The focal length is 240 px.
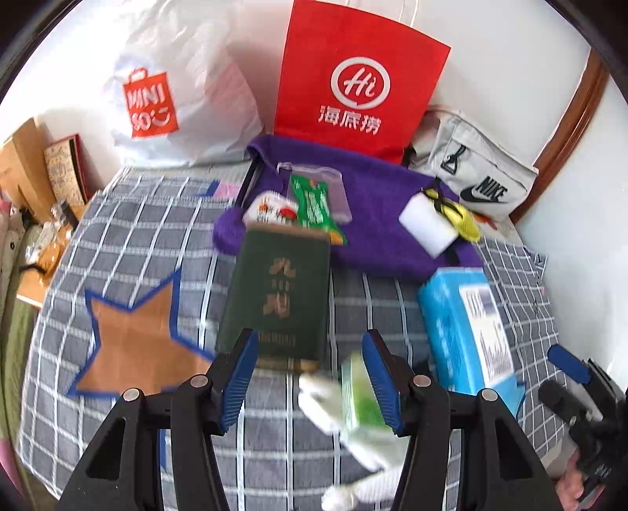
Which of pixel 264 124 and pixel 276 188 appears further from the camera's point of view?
pixel 264 124

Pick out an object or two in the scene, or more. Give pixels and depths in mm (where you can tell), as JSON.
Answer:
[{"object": "purple cloth", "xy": [377, 220], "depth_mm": 324}, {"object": "white Miniso bag", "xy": [165, 102], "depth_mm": 195}, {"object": "red paper bag", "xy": [357, 83], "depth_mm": 257}, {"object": "wooden bedside cabinet", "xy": [31, 288]}, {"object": "dark green packet", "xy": [277, 299], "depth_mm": 174}, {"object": "green-and-white tissue pack", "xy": [359, 397], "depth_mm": 160}]

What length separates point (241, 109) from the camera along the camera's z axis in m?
0.272

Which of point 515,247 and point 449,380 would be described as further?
point 515,247

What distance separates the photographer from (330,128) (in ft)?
1.075

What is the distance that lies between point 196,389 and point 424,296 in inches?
10.06

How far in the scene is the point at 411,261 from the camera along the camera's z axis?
0.841 ft

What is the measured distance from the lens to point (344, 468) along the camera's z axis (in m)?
0.164

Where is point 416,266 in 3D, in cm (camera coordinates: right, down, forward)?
(12.1, -0.8, 25.7)

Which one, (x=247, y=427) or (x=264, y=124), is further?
(x=264, y=124)

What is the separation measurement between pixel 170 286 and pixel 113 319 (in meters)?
0.076

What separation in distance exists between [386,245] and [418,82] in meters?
0.255

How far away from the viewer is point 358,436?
148 millimetres

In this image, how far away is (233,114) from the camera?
26.6cm

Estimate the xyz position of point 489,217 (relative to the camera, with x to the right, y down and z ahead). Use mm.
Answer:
(409, -127, 429)

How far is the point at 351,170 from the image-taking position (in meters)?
0.365

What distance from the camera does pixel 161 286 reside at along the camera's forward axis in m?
0.218

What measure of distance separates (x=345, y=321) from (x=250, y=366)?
0.155 metres
